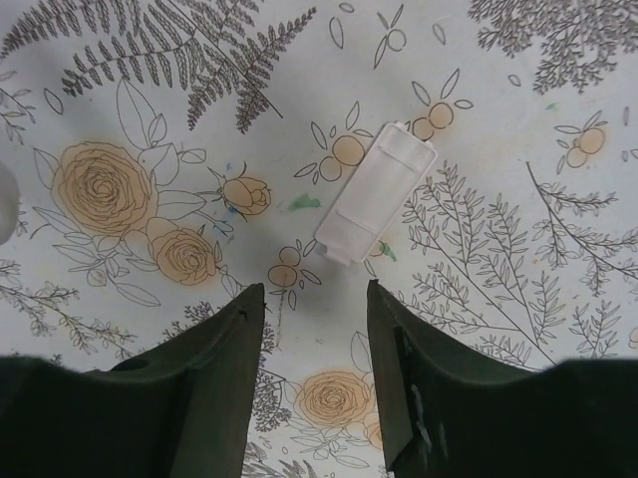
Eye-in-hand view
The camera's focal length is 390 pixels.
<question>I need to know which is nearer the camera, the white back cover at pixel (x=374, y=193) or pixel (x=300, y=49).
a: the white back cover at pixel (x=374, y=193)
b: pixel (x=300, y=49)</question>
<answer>b</answer>
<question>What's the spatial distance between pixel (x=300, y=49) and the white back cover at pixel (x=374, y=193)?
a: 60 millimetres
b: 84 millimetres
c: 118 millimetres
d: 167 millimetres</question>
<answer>a</answer>
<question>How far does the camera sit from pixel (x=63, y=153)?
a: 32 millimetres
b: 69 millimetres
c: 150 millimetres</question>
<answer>c</answer>
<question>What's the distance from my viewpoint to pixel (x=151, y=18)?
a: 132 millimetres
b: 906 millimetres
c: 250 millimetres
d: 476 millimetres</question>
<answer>a</answer>
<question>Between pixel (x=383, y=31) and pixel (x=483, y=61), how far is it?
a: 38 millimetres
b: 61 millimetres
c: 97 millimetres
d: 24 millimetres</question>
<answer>a</answer>
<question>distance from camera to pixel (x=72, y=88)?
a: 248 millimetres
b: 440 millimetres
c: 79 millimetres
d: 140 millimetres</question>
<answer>d</answer>
